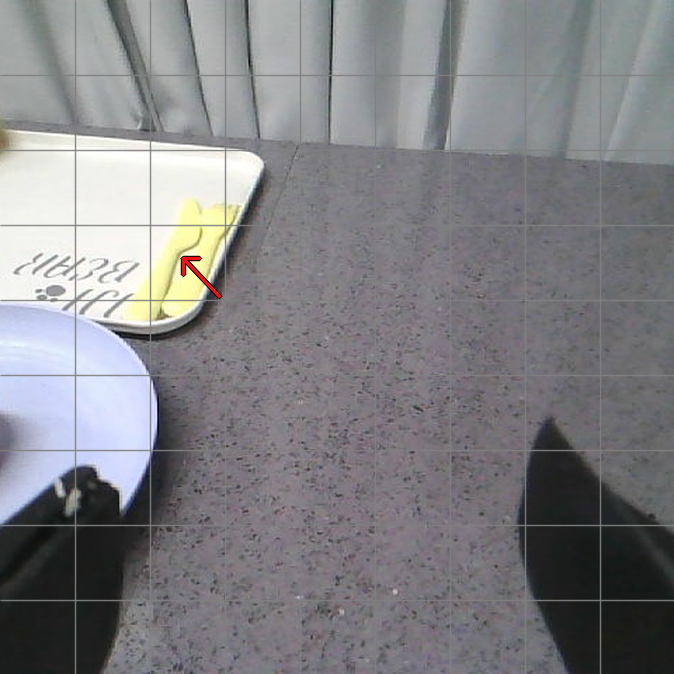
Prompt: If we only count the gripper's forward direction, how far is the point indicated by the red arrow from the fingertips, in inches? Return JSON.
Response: {"result_in": 15.2}

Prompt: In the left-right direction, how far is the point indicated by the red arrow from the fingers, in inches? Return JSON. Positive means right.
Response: {"right_in": -3.6}

